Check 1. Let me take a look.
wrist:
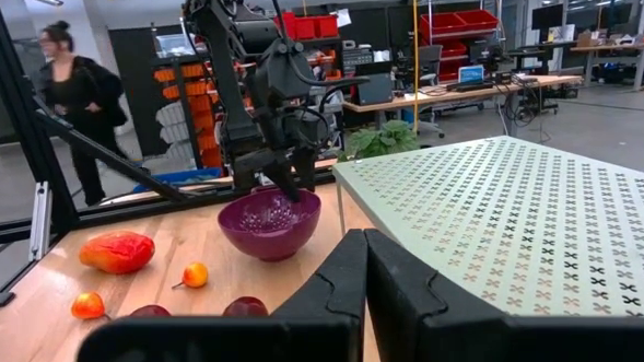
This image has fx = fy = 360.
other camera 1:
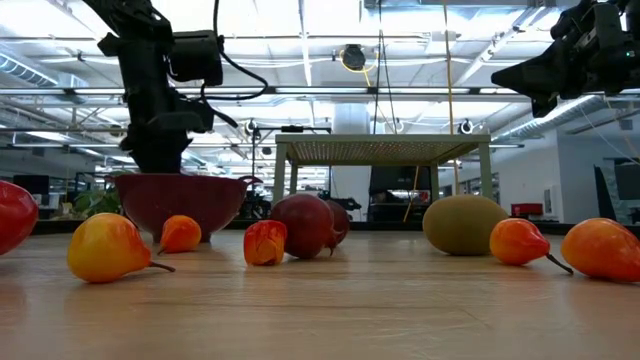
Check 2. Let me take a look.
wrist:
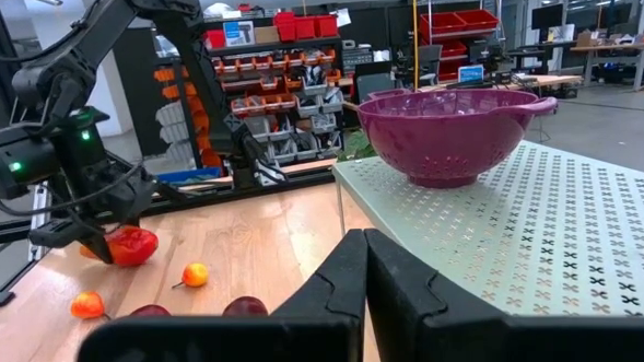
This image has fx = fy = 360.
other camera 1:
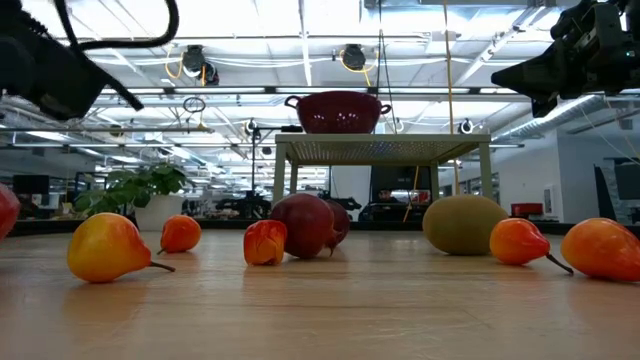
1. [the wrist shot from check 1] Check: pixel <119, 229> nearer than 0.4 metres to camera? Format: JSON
{"value": false}
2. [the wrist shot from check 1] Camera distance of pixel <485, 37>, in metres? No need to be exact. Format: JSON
{"value_m": 5.1}
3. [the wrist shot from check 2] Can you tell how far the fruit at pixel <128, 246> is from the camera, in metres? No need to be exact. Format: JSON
{"value_m": 0.5}
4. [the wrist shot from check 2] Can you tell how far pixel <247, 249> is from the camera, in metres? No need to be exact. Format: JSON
{"value_m": 0.6}
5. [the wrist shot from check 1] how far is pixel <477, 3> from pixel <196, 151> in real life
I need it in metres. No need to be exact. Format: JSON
{"value_m": 4.8}
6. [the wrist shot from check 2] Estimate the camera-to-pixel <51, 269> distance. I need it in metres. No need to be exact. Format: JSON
{"value_m": 0.6}
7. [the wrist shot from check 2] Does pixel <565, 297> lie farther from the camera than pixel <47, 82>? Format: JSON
{"value": false}
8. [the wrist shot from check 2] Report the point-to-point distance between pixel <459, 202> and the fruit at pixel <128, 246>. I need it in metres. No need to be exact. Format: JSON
{"value_m": 0.5}
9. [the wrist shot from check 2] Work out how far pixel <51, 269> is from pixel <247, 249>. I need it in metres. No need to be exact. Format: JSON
{"value_m": 0.3}
